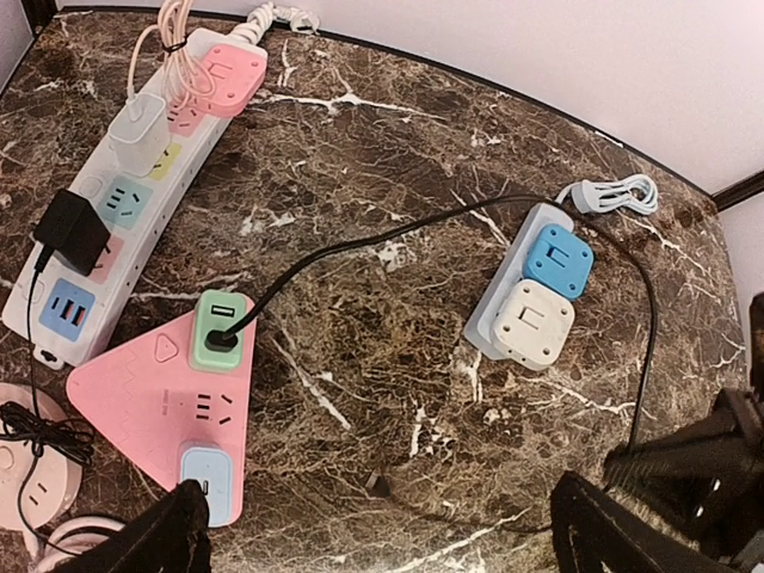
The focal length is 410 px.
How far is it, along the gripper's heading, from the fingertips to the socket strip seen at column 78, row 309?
5.1 in.
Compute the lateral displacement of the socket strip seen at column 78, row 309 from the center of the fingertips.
Left 7.6 in.
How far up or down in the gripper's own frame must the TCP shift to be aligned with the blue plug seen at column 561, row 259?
Down 1.0 in.
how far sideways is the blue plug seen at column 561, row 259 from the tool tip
Right 6.4 in.
